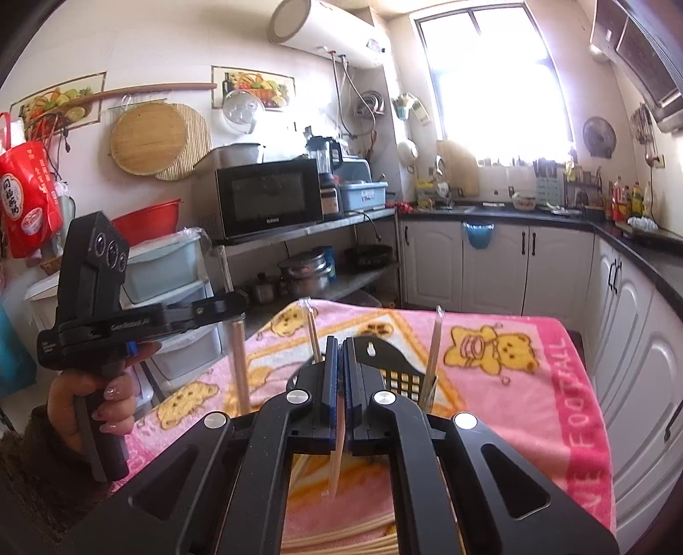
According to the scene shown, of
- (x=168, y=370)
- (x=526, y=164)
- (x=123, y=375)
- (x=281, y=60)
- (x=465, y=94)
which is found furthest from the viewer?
(x=465, y=94)

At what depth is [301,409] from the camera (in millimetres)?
75

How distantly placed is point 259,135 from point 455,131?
5.108ft

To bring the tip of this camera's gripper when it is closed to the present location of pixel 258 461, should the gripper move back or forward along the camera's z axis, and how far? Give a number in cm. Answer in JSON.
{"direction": "back", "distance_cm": 7.8}

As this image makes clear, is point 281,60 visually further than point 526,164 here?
No

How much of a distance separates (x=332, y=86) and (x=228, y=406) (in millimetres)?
2059

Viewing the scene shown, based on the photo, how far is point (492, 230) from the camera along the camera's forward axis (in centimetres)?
126.6

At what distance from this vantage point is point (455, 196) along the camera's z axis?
1.81 metres

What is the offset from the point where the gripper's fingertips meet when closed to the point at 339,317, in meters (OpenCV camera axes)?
(0.001, 0.067, 0.606)

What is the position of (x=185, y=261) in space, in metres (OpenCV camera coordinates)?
(-0.516, -0.067, 0.771)

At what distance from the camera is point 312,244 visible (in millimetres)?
1646

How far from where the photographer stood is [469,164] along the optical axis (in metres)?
1.70

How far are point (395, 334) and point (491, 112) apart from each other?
202.8 centimetres

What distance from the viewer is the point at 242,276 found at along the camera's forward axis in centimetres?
131.3

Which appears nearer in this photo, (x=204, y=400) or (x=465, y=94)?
(x=204, y=400)

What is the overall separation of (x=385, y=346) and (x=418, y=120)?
216.0cm

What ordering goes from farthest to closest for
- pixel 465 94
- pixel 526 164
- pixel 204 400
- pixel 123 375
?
pixel 465 94, pixel 526 164, pixel 204 400, pixel 123 375

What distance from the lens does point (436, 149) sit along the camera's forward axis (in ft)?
6.01

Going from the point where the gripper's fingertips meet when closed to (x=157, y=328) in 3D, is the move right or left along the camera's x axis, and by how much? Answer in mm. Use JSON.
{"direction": "left", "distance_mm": 112}

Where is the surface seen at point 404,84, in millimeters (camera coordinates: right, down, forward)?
(571, -1703, 1748)

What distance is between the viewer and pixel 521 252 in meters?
1.20

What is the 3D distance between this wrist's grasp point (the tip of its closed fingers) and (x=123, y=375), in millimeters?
169

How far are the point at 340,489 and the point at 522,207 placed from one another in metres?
1.80

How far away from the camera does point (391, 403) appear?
0.08 meters

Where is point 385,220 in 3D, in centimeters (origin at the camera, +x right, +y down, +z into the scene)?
(31.2, -40.5, 170.5)

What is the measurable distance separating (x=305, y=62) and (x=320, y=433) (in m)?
2.05

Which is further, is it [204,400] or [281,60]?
[281,60]
